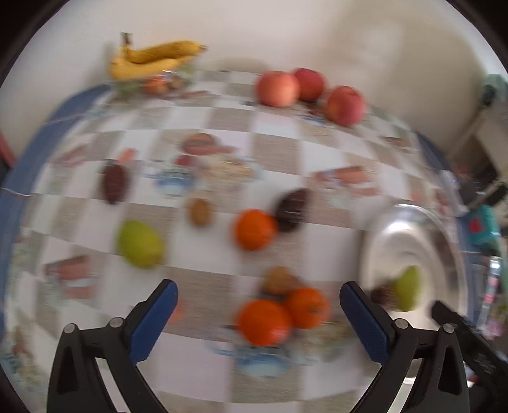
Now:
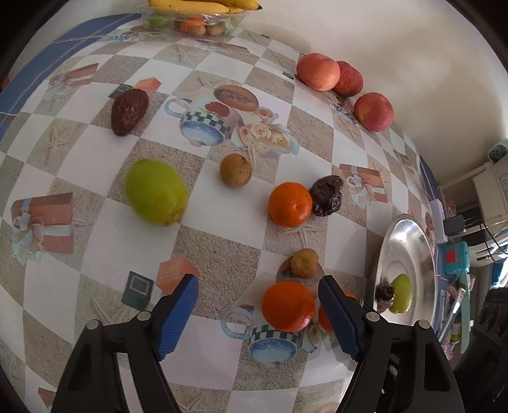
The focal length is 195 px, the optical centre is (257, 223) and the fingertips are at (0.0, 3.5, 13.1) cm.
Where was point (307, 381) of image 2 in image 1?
[306, 394]
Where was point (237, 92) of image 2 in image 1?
[199, 139]
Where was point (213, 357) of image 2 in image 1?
[205, 371]
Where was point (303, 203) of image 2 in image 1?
[259, 227]
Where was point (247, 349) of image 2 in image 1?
[236, 364]
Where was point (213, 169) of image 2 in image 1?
[185, 215]
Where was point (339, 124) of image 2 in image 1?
[306, 133]
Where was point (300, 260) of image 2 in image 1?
[273, 279]
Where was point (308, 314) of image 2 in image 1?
[283, 328]
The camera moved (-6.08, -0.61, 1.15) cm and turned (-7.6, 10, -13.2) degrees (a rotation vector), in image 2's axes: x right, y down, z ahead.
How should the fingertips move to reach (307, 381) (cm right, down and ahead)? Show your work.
In image 1: (306, 394)
Lens distortion: too large to triangulate
Estimated depth ≈ 13.9 cm
Right of the camera ≈ 4.9 cm
Down from the camera ≈ 15.4 cm
From the fingertips = (right, down, depth) − fingertips = (4.9, 15.4, 13.9) − (0.0, 3.5, 13.1) = (4.9, 11.9, 0.8) cm
Would the fingertips close on that exact spot? no
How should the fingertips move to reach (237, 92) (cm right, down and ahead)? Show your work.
In image 1: (199, 139)
Lens distortion: large, but it has little effect on this depth
Without the rotation = (199, 139) rotated by (7.6, -10, 13.2) degrees = (181, 82)
Shift in x = 181 − 237 = -56 px
Pixels from centre = 181 − 257 = -76 px
Depth = (focal length × move right − pixels from centre × move ahead) ÷ shift = (195 × (-6.08) − (-76) × 1.15) ÷ (-56) = (-1185.6 − (-87.4)) ÷ (-56) = -1098.2 ÷ (-56) = 19.6 cm
Right of the camera ≈ -2.4 cm
Down from the camera ≈ -15.8 cm
From the fingertips = (right, down, depth) − fingertips = (-2.4, -15.8, 19.6) − (0.0, 3.5, 13.1) = (-2.4, -19.3, 6.5) cm
Would the fingertips close on that exact spot? no
